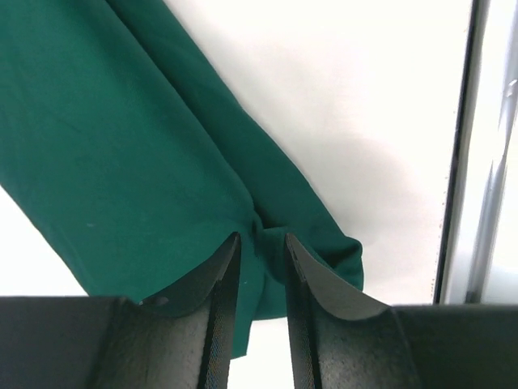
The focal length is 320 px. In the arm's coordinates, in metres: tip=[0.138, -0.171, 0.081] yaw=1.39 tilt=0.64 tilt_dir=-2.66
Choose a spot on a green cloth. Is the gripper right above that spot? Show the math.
Green cloth: at (135, 162)
Spot straight below the gripper: (298, 202)
Gap right in the image ≈ -0.095 m
Gap up in the image ≈ 0.022 m
Image right, in the arm's axes = (cos(yaw), sin(yaw)) = (cos(1.39), sin(1.39)) = (0.180, 0.984)
Image up, in the arm's axes = (-sin(yaw), cos(yaw)) = (-0.984, 0.180)
Move = gap right × image right + gap up × image up = -0.095 × (0.180, 0.984) + 0.022 × (-0.984, 0.180) = (-0.039, -0.090) m
Target = tip + move = (0.138, -0.171) + (-0.039, -0.090) = (0.099, -0.261) m
Distance to move = √((-0.039)² + (-0.090)²) = 0.098 m
Lined up (within 0.02 m)? 0.098 ≥ 0.02, so no
